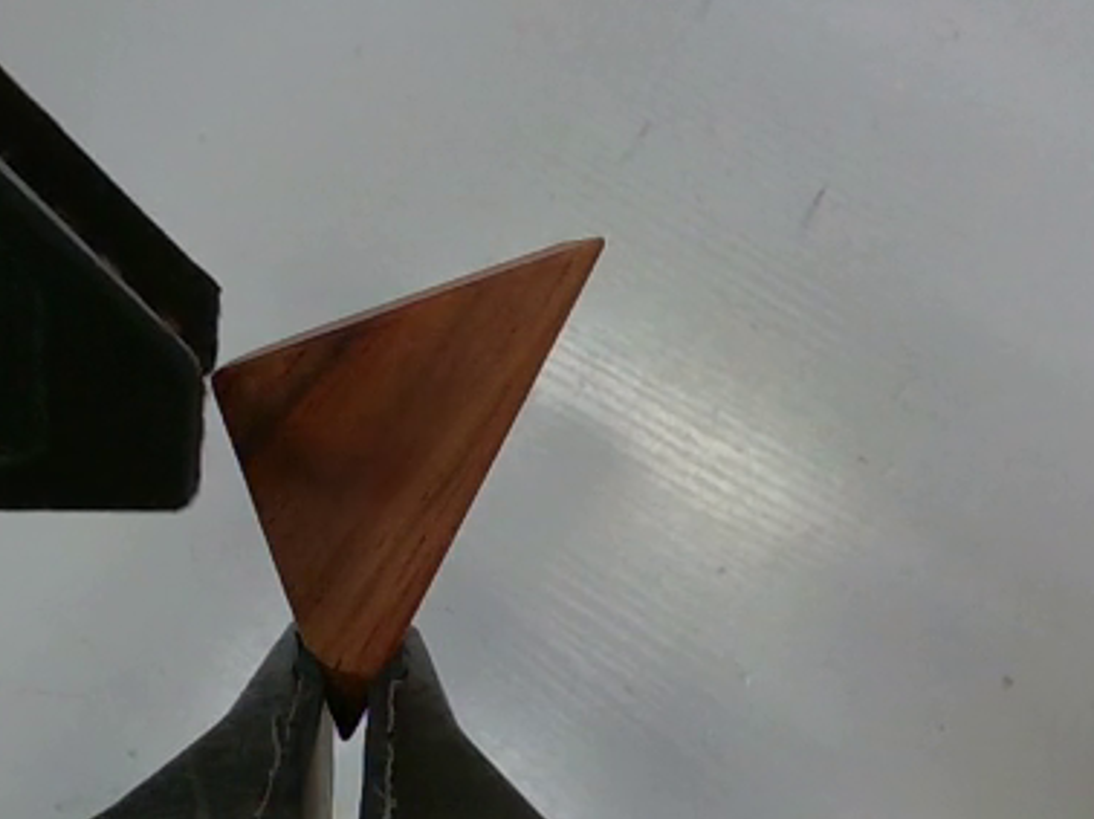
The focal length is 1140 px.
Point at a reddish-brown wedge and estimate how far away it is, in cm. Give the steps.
Position in the image: (369, 423)
Opposite edges: (234, 362), (479, 487)
Apparent span = √((479 - 234)² + (487 - 362)²) = 275 px
Actual span ≈ 3.1 cm
Distance from the camera = focal length × actual span / apparent span = 1140 × 3.1 / 275 = 12.9 cm
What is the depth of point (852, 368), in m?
0.36
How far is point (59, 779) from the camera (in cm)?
43.1
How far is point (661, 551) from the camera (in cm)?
37.2
